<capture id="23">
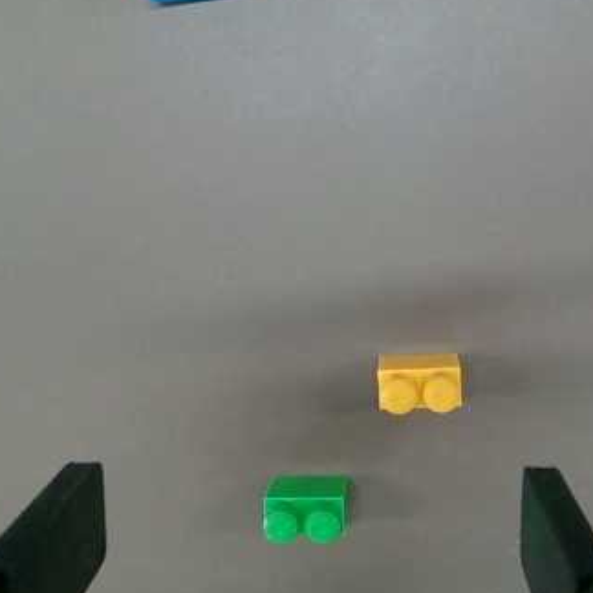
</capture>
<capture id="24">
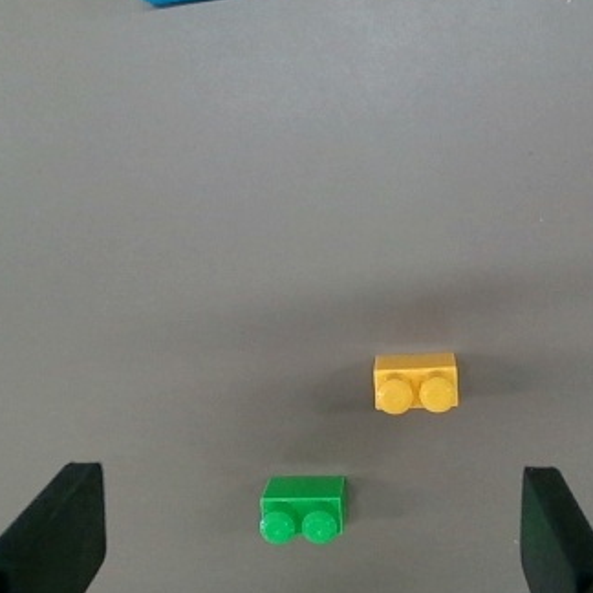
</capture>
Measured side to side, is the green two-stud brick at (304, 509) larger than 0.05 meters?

Yes

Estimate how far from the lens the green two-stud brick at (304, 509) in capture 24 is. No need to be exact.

0.54 meters

